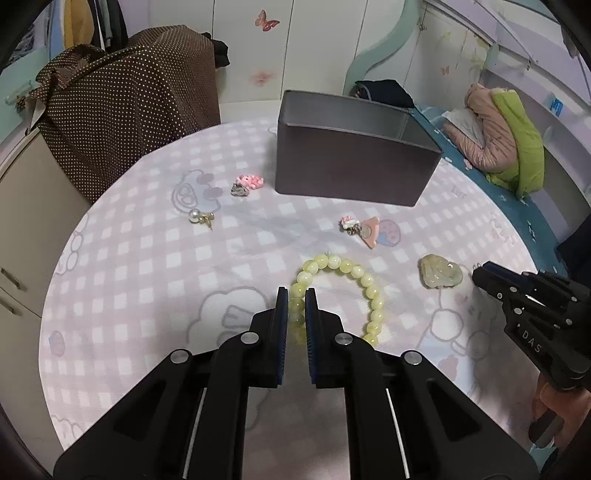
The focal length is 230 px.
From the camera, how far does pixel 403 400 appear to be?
0.164ft

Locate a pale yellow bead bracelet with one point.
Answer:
(364, 284)

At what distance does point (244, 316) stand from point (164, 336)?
0.181ft

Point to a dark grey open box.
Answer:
(351, 155)

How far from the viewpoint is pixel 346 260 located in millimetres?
159

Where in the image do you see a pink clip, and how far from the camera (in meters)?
[364,229], 0.175 meters

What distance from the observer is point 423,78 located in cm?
106.3

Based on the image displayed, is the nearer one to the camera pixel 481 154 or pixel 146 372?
pixel 146 372

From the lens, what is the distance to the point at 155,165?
0.701 ft

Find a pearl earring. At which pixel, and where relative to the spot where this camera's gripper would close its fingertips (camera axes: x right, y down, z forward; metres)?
(199, 217), offset (-0.078, -0.051, 0.042)

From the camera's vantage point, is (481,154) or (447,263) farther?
(481,154)

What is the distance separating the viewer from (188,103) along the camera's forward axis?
52.6cm

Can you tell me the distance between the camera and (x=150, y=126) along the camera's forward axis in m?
0.428

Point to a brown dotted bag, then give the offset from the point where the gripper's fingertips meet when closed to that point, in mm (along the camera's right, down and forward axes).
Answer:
[122, 110], offset (-432, -352, 242)

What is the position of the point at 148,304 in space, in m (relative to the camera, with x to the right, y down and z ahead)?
(-0.101, 0.046, 0.126)

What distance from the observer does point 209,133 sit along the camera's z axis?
0.258 meters

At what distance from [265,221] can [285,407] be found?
134 mm

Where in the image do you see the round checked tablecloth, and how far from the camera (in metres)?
(147, 266), 0.143 metres

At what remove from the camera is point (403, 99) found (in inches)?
38.30

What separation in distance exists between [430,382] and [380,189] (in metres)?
0.172

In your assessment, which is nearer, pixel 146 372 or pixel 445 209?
pixel 146 372

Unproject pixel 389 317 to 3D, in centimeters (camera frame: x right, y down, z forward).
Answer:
(6.4, 5.4, 13.9)

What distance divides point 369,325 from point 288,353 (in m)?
0.054
